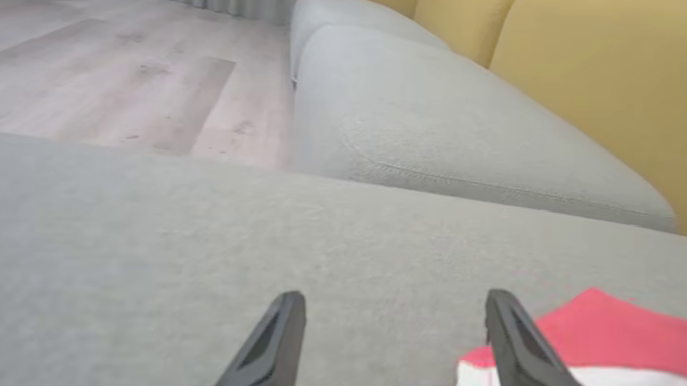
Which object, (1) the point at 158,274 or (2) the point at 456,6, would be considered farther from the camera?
(2) the point at 456,6

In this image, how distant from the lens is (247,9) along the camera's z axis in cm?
348.2

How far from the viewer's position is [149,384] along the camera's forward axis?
0.16 metres

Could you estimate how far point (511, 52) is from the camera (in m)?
1.45

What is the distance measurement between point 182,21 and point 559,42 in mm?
2255

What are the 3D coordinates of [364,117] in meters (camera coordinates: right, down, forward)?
(0.031, -0.104, 0.667)

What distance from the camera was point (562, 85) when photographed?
112.0cm

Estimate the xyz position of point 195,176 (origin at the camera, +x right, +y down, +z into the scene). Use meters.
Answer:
(-0.101, -0.010, 0.332)

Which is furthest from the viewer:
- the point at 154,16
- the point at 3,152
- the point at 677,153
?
the point at 154,16

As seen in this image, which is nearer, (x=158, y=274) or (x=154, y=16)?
(x=158, y=274)

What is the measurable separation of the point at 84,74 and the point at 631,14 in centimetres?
160.7

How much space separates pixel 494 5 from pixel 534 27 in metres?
0.33

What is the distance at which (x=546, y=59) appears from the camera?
1224 mm

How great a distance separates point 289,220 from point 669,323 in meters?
0.21

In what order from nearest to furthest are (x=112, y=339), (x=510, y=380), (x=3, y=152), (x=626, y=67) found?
(x=510, y=380)
(x=112, y=339)
(x=3, y=152)
(x=626, y=67)

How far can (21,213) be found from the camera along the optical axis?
24.8 cm

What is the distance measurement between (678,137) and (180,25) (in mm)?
2559

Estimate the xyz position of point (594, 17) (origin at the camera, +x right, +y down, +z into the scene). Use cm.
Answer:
(58.0, -40.8, 106.3)

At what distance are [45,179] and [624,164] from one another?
830 mm

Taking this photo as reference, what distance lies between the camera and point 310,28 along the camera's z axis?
1690 mm

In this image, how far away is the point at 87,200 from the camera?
27.0 centimetres

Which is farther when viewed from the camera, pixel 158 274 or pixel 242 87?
pixel 242 87

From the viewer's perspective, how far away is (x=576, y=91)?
3.476ft
